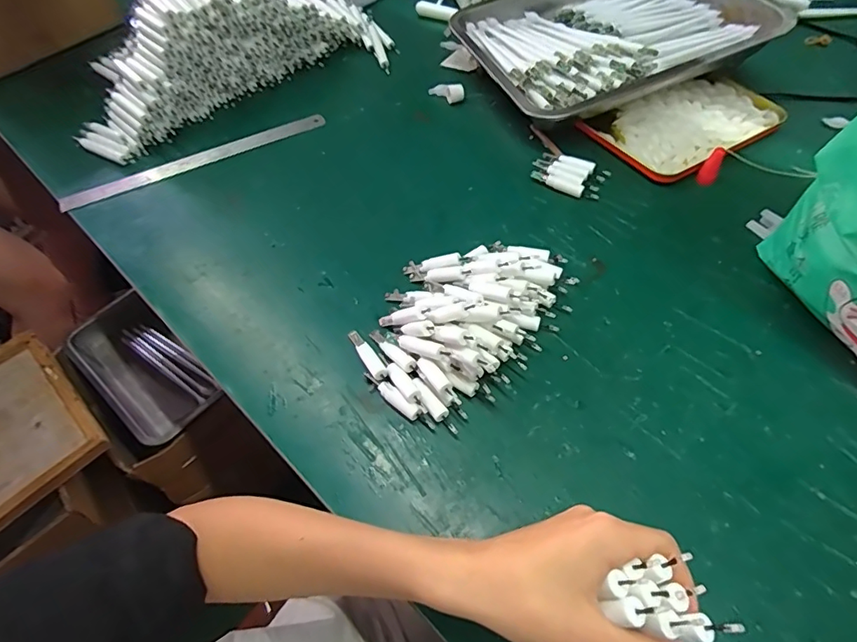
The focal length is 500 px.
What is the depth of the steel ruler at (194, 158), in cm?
63.2
